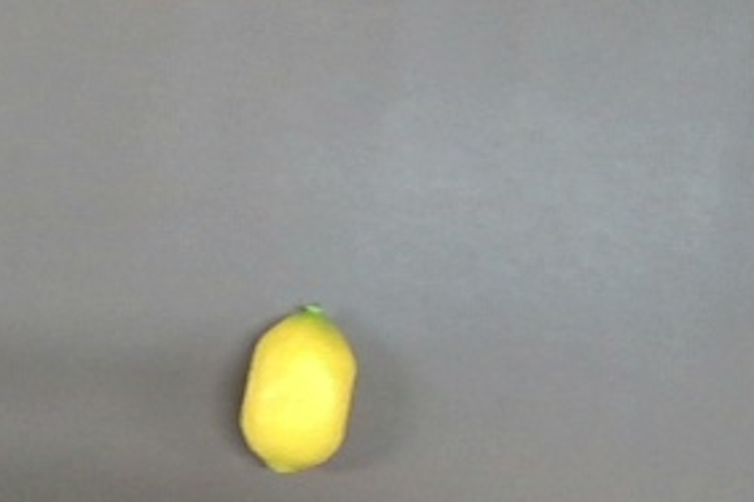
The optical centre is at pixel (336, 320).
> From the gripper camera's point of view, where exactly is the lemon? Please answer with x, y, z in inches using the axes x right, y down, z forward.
(-0.8, 1.7, 21.7)
